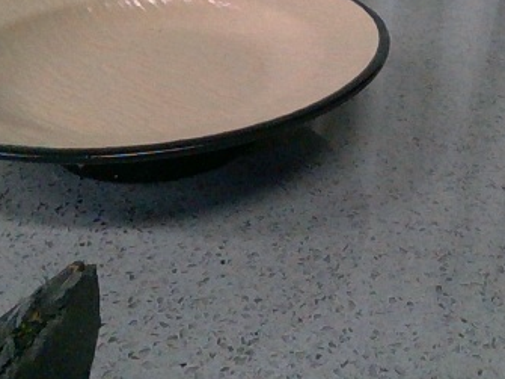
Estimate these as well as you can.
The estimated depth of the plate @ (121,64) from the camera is thirty-two centimetres.
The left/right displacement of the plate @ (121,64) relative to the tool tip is nine centimetres to the left.
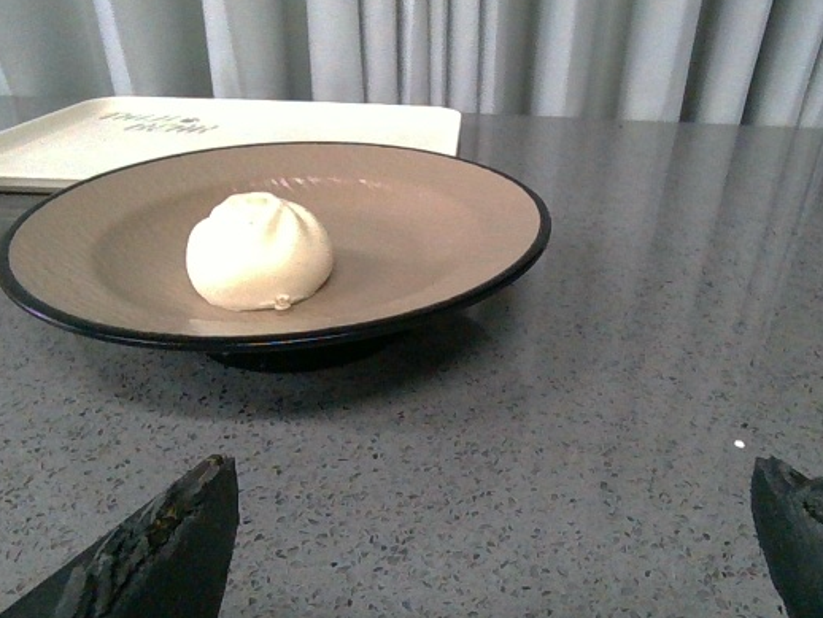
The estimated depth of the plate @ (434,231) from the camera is thirty-one centimetres.
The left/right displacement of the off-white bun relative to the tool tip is seven centimetres to the left.
